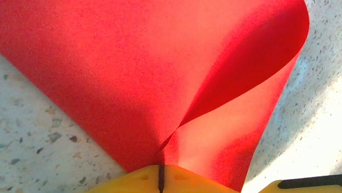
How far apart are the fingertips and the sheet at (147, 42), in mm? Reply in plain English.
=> From the fingertips, the distance to the sheet at (147, 42) comes to 55 mm.
